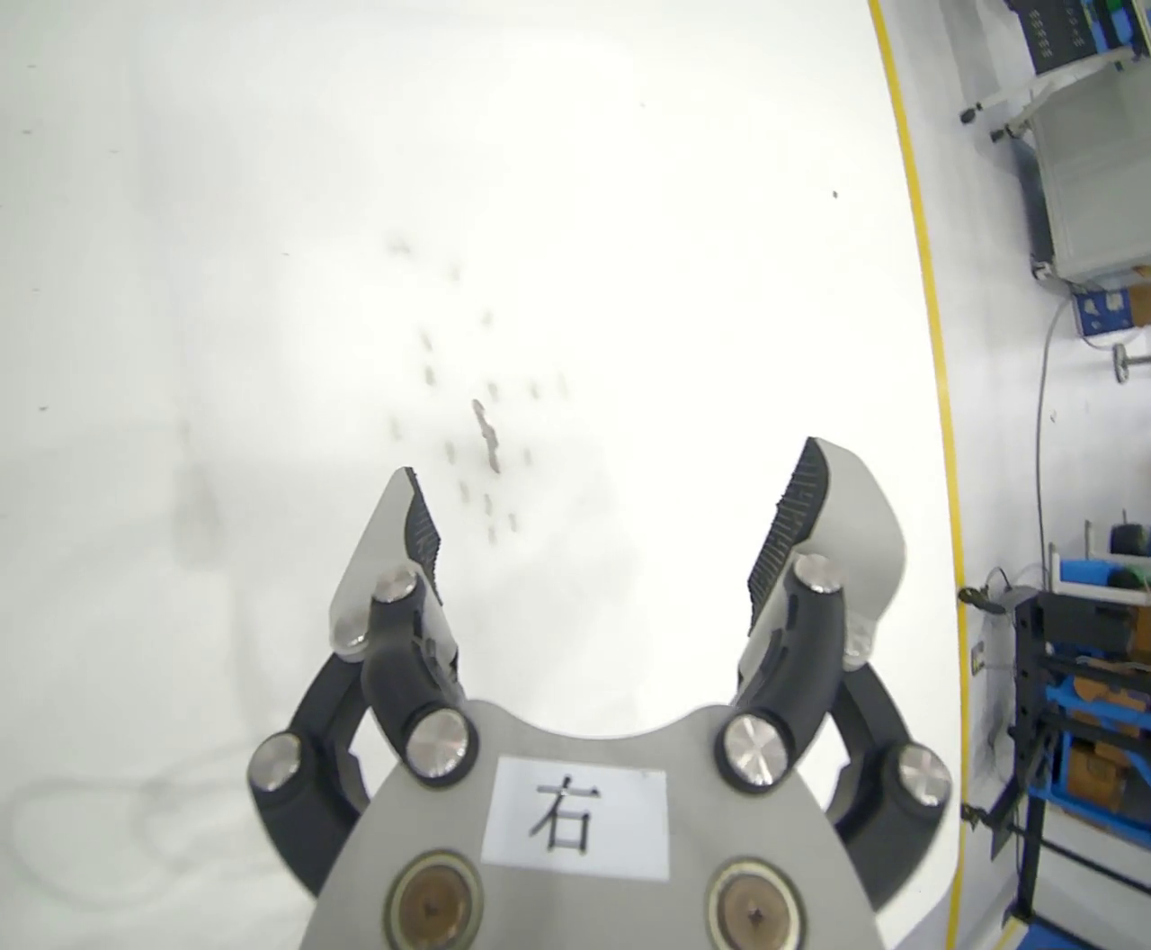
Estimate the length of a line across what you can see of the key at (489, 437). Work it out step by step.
Real size ≈ 3.1 cm
Edges: (477, 399), (500, 471)
Size in pixels = √((500 - 477)² + (471 - 399)²) = 76 px
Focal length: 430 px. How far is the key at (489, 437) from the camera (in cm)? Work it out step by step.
Depth = focal length · real size / size in pixels = 430 · 3.1 / 76 = 17.5 cm
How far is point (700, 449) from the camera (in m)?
0.219
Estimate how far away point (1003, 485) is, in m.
1.863
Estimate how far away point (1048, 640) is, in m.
1.567
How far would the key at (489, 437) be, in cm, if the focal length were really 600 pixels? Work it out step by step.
Depth = focal length · real size / size in pixels = 600 · 3.1 / 76 = 24.5 cm
